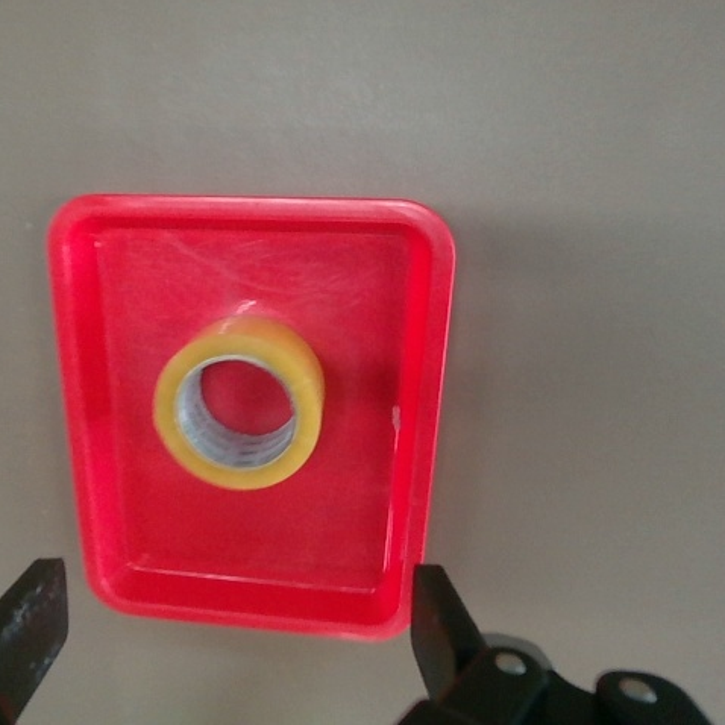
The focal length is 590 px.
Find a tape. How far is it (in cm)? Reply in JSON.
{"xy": [226, 458], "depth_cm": 41.2}
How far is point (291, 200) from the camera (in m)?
0.369
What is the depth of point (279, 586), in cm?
48.5
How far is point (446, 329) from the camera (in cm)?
38.1
